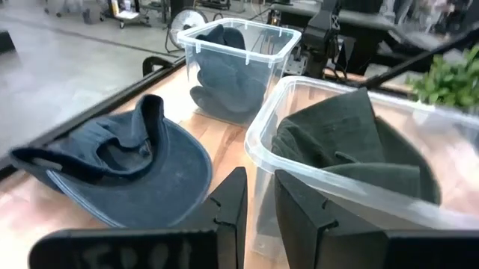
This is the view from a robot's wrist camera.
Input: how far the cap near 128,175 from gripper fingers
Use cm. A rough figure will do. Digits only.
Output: 27
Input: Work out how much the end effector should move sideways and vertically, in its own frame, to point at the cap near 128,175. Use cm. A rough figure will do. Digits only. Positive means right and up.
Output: (-16, -10)
